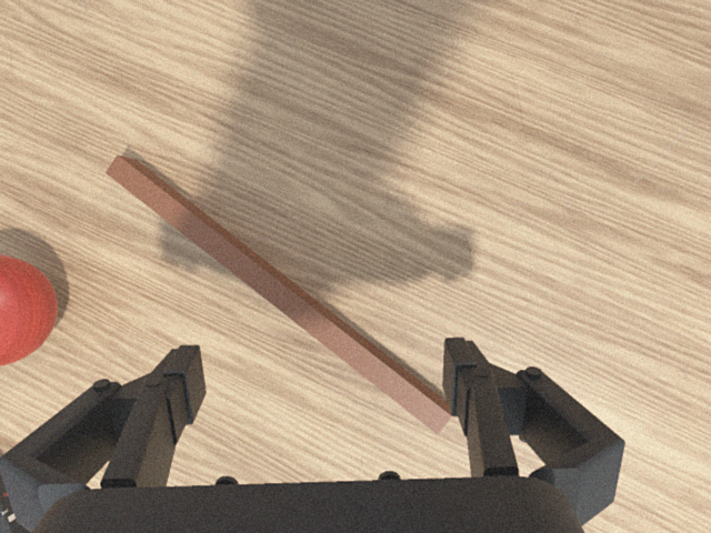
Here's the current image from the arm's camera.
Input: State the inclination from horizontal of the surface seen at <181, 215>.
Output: about 0°
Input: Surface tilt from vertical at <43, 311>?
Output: about 1°
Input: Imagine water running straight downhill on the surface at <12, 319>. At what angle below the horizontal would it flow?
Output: about 60°
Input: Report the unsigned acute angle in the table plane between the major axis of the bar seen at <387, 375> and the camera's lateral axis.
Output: about 37°
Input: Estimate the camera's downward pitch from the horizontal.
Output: about 82°
